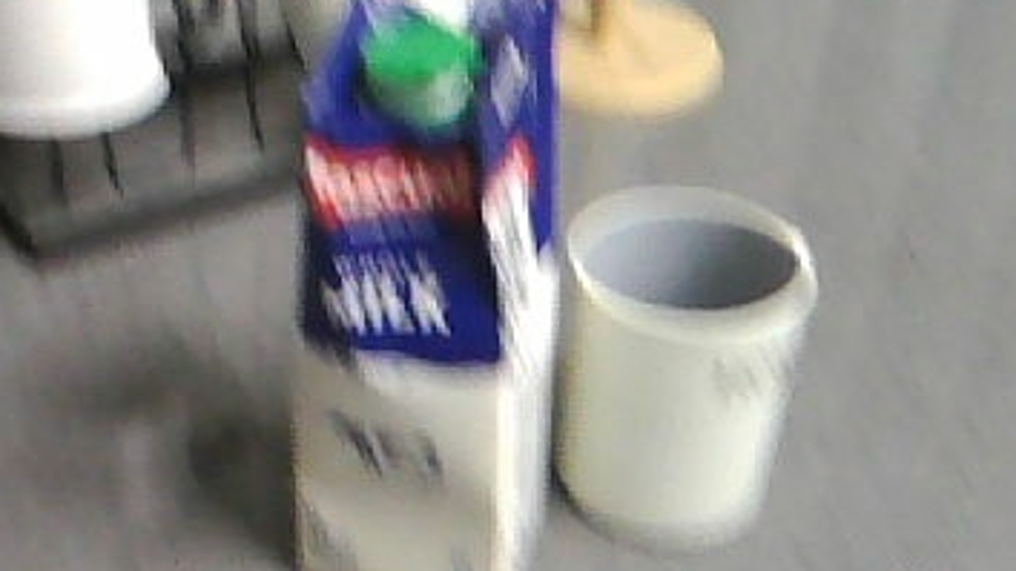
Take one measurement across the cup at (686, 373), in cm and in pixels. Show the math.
True span ≈ 13.1 cm
Endpoints: (678, 547), (695, 192)
Span in pixels = √((695 - 678)² + (547 - 192)²) = 355 px
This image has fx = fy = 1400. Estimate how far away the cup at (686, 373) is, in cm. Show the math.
Distance = focal length · true span / span in pixels = 1400 · 13.1 / 355 = 51.7 cm
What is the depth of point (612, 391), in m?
0.494
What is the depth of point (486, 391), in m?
0.427
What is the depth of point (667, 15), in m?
0.822
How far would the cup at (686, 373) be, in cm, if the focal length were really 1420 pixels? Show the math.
Distance = focal length · true span / span in pixels = 1420 · 13.1 / 355 = 52.4 cm
